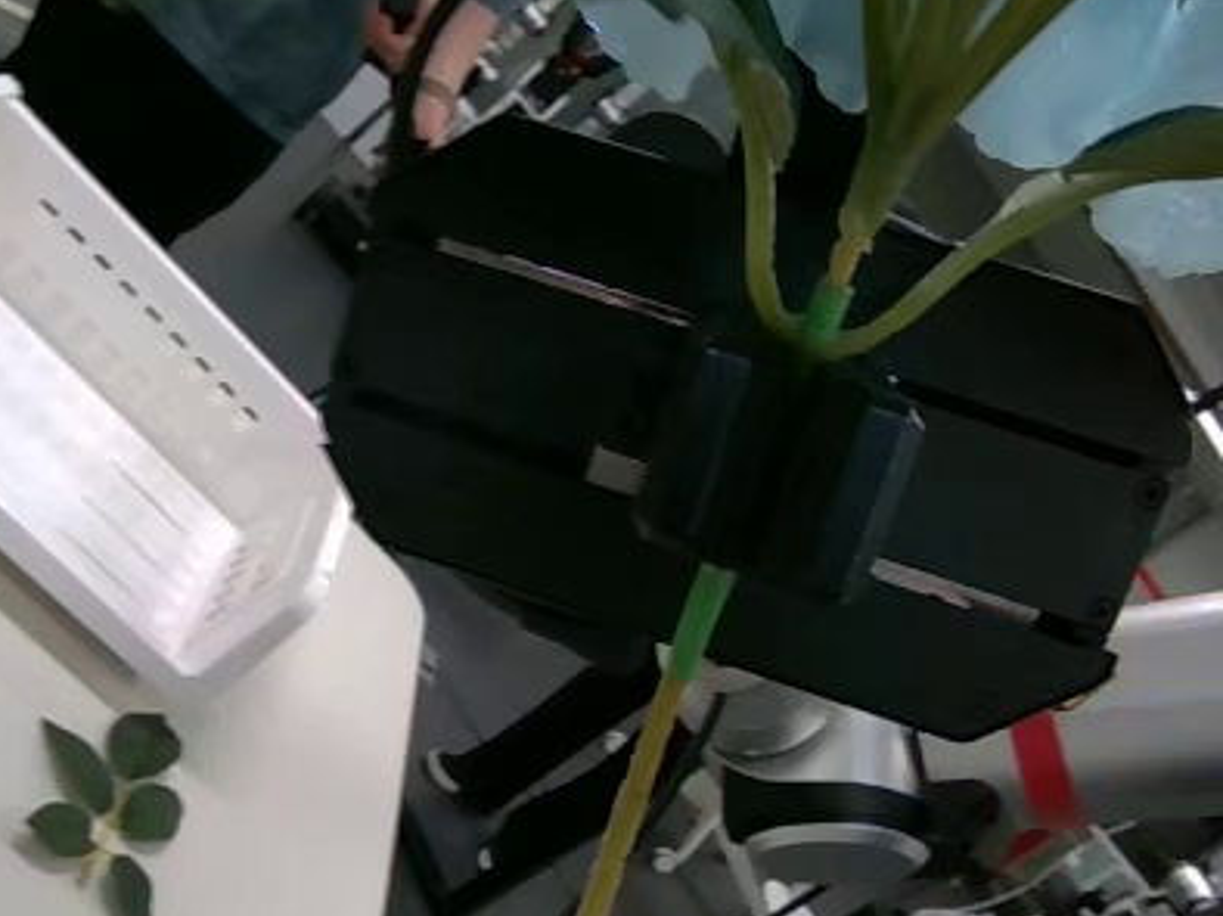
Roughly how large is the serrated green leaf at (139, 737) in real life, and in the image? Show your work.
Physical span ≈ 3.7 cm
Edges: (133, 716), (152, 775)
Span in the image = √((152 − 133)² + (775 − 716)²) = 62 px
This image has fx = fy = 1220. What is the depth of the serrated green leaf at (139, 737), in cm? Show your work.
Depth = focal length × physical span / span in the image = 1220 × 3.7 / 62 = 72.8 cm
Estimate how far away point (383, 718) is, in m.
0.96
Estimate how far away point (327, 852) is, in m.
0.78
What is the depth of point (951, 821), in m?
0.52
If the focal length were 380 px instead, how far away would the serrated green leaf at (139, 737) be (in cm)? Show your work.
Depth = focal length × physical span / span in the image = 380 × 3.7 / 62 = 22.7 cm
